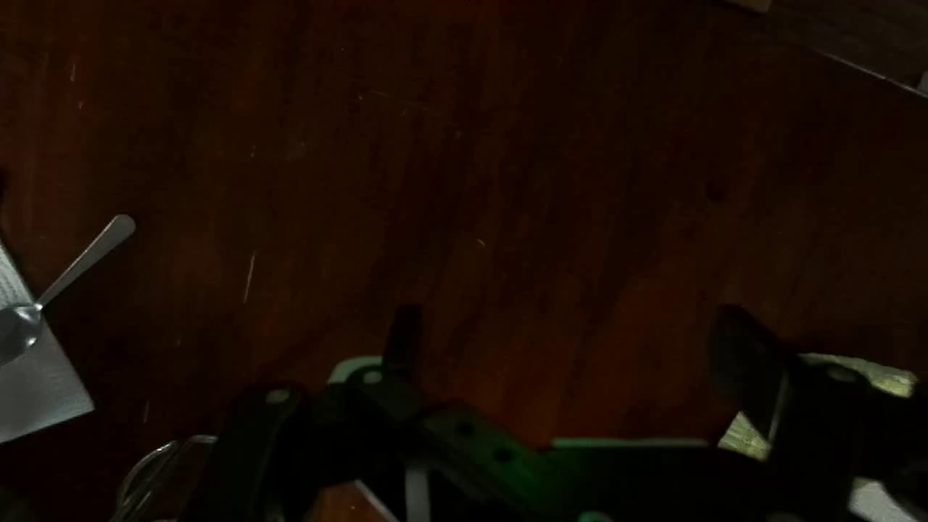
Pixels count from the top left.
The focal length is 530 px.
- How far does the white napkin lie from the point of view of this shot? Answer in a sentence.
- The photo places the white napkin at a depth of 350 mm.
